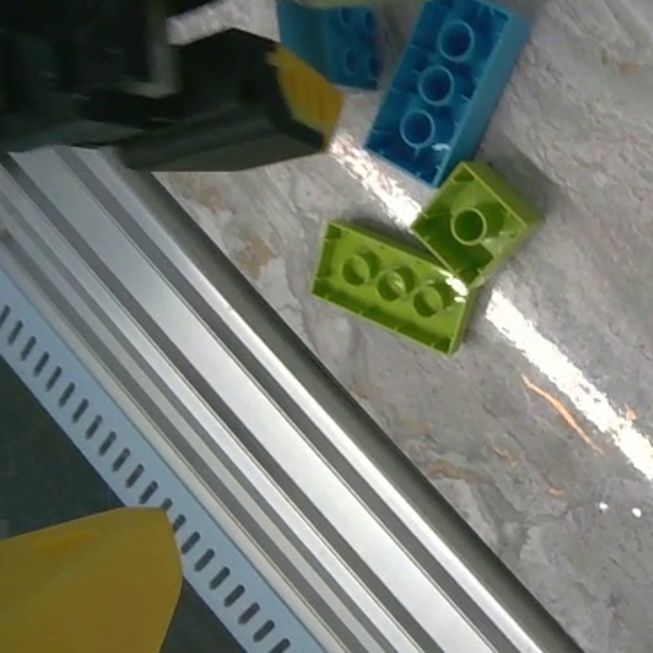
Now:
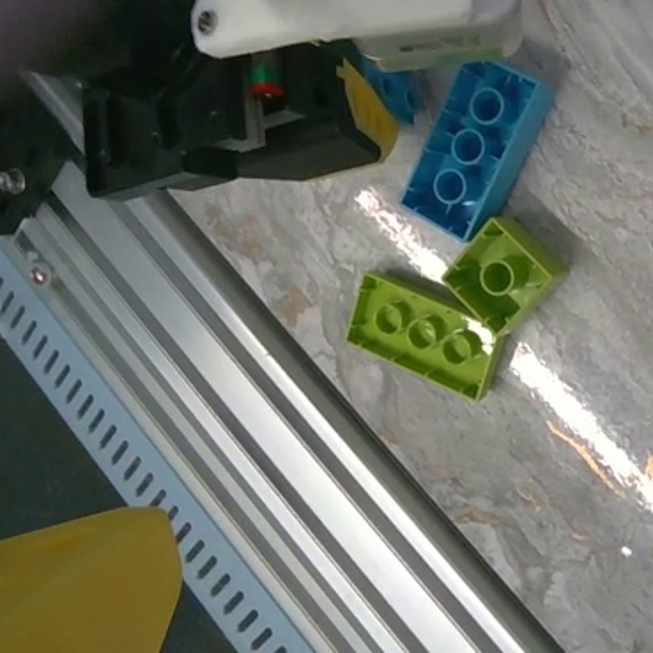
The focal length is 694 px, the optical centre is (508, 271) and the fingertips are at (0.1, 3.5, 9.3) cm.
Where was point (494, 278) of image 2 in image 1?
[466, 227]
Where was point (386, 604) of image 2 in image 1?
[367, 567]
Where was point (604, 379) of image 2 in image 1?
[581, 332]
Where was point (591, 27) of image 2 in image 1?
out of view
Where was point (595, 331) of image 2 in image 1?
[572, 282]
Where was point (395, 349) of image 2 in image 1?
[363, 302]
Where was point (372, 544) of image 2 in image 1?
[349, 506]
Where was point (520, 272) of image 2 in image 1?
[493, 220]
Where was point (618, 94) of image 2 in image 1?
[597, 29]
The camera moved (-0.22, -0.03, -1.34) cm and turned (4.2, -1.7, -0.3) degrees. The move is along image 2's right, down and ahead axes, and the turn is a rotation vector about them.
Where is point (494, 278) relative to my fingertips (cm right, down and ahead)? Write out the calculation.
Same point in image 1: (466, 227)
Lens distortion: small
Without the rotation = (466, 227) rotated by (-4.2, 1.7, 0.3) degrees = (487, 278)
Parallax in x = 487 − 494 = -7 px, too small to triangulate
Depth by eye ≈ 25.8 cm
Right of the camera = (x − centre x) × depth ÷ focal length = (494 − 508) × 25.8 ÷ 694 = -0.5 cm
Down from the camera = (y − centre y) × depth ÷ focal length = (278 − 271) × 25.8 ÷ 694 = 0.3 cm
Offset = (right, down, depth) − fingertips = (-0.5, 0.3, 25.8) − (0.1, 3.5, 9.3) = (-0.6, -3.2, 16.5) cm
Is that point where the fingertips would close? no
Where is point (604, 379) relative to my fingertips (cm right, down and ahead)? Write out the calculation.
Same point in image 1: (581, 332)
Lens distortion: small
Without the rotation = (581, 332) rotated by (-4.2, 1.7, 0.3) degrees = (602, 384)
Parallax in y = 384 − 379 = 5 px, too small to triangulate
Depth by eye ≈ 26.4 cm
Right of the camera = (x − centre x) × depth ÷ focal length = (604 − 508) × 26.4 ÷ 694 = 3.7 cm
Down from the camera = (y − centre y) × depth ÷ focal length = (379 − 271) × 26.4 ÷ 694 = 4.1 cm
Offset = (right, down, depth) − fingertips = (3.7, 4.1, 26.4) − (0.1, 3.5, 9.3) = (3.6, 0.6, 17.1) cm
Is that point where the fingertips would close? no
